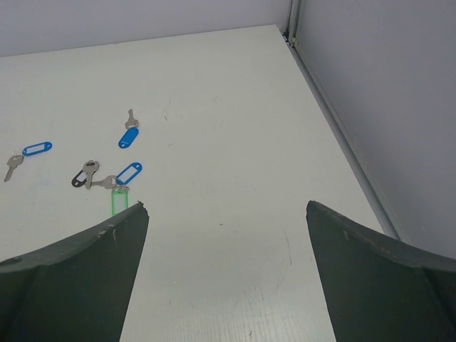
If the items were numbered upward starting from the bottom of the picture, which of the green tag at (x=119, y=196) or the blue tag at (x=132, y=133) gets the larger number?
the blue tag
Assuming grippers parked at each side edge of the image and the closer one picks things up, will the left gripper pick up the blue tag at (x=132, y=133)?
yes
